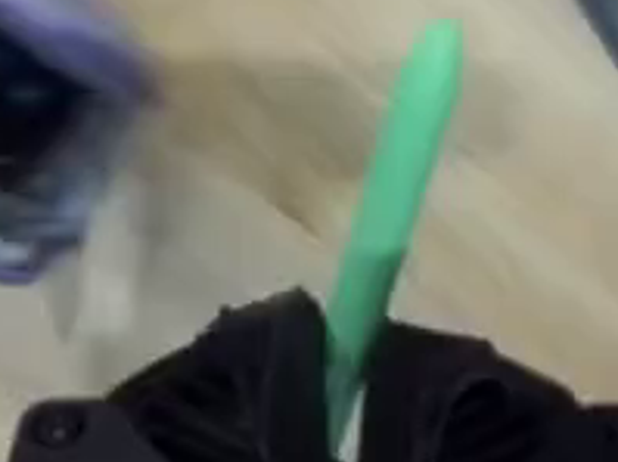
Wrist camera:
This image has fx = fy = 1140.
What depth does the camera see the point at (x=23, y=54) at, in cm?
That's 30.1cm.

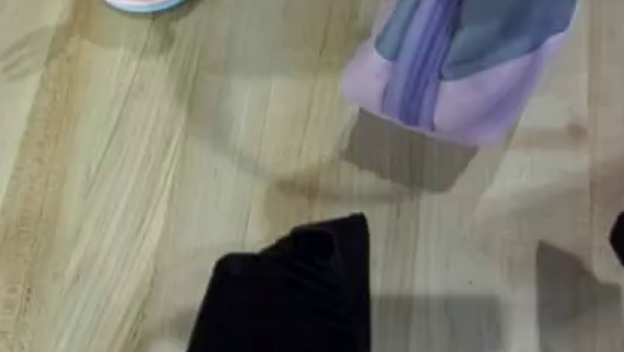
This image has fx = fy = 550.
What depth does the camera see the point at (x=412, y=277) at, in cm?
That's 27.9cm.

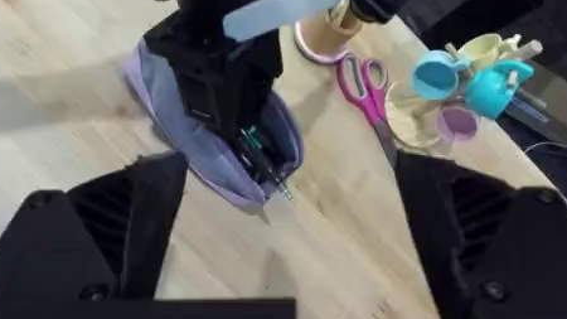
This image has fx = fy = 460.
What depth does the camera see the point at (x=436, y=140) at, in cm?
That's 64.0cm.

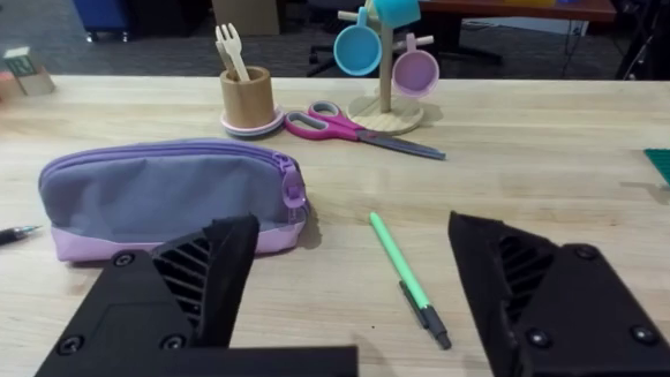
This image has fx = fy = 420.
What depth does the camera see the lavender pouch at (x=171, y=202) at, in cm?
That's 34.1cm.

